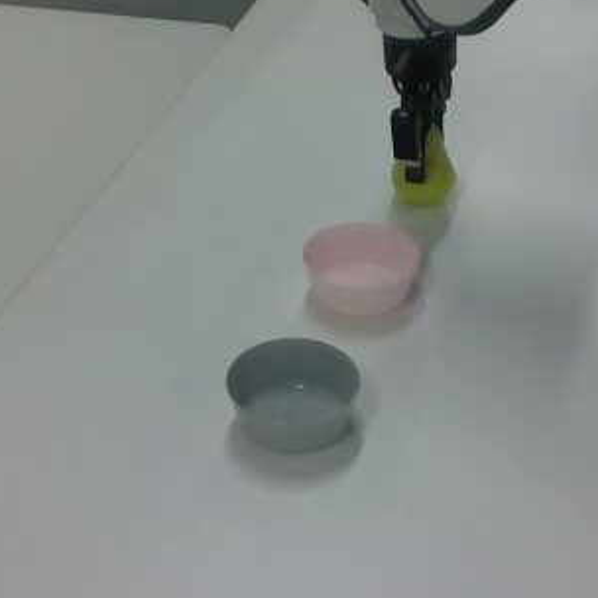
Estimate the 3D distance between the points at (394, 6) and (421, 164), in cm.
18.6
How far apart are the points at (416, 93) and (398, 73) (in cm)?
2.7
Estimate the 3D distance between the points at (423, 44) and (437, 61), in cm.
2.6
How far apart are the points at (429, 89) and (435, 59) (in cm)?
5.0
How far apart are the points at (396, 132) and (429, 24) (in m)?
0.118
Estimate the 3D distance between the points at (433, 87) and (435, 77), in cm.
4.7
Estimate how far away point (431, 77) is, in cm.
122.1
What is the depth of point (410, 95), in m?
1.239
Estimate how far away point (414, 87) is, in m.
1.230
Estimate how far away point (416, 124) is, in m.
1.223
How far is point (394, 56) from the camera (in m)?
1.220
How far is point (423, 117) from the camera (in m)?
1.262
